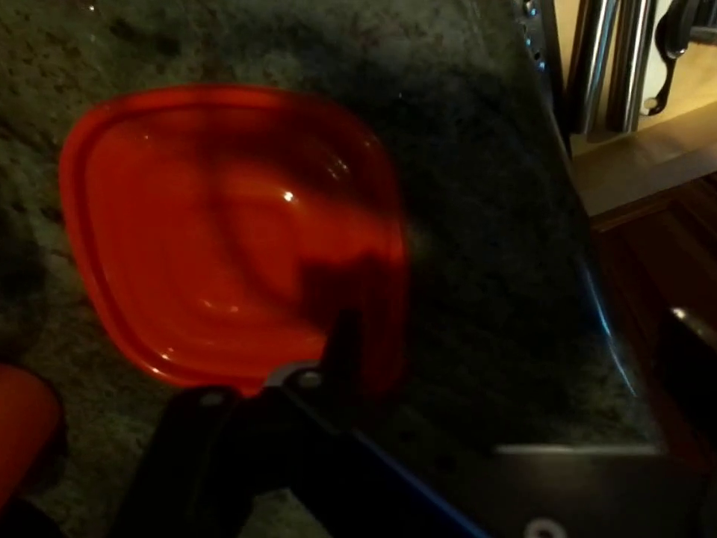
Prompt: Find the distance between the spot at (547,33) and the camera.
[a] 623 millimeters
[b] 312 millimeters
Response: b

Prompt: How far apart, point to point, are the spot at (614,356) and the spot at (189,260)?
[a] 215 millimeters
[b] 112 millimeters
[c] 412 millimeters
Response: a

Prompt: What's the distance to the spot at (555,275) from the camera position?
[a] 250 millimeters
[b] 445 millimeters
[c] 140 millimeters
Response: a

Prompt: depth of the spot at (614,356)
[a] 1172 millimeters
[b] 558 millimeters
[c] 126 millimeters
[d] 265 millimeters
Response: d

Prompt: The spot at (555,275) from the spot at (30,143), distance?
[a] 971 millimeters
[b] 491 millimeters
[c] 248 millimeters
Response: c

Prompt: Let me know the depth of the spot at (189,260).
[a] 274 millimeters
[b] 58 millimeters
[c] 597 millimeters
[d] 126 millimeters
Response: a

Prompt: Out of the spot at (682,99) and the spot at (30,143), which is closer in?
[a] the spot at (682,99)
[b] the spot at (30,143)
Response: b

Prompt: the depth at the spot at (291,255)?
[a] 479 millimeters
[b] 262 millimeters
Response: b

